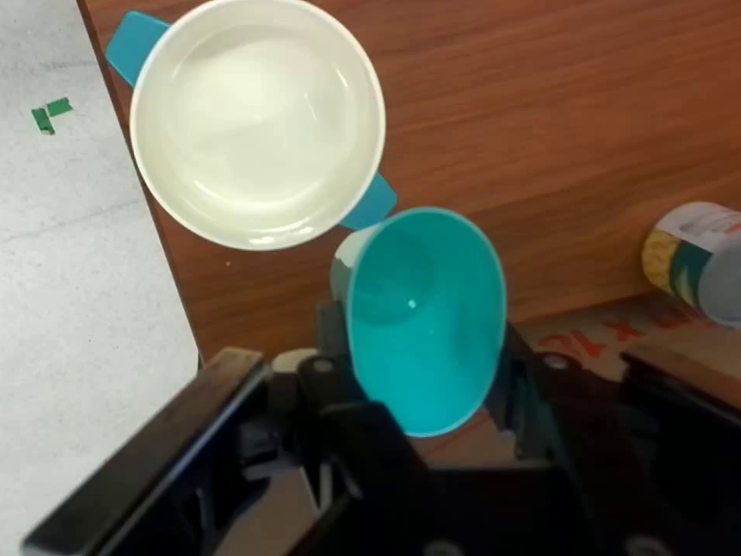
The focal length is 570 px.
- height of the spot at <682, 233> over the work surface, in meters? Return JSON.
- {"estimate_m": 0.024}
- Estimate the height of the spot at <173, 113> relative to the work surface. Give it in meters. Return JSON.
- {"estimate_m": 0.024}
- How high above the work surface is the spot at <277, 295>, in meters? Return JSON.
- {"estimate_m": 0.000}
